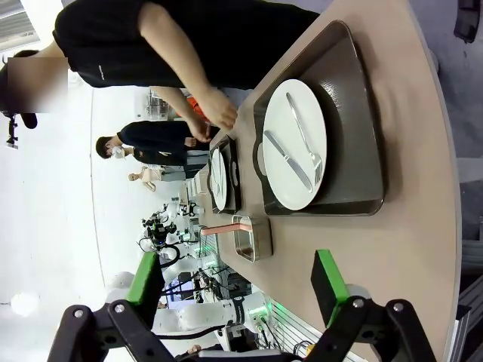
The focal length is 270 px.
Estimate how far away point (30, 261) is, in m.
3.38
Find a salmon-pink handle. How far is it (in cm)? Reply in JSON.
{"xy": [237, 226], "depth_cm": 74.5}
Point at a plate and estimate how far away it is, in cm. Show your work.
Position in the image: (289, 190)
Opposite edges: (294, 79), (294, 210)
Size in the image = 210 − 79 = 131 px
Real size ≈ 25.7 cm
Distance from the camera = focal length × real size ÷ size in the image = 270 × 25.7 ÷ 131 = 53.0 cm
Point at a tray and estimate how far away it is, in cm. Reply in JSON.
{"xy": [329, 65], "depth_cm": 41.5}
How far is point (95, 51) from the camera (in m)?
0.61
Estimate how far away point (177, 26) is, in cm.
60.5
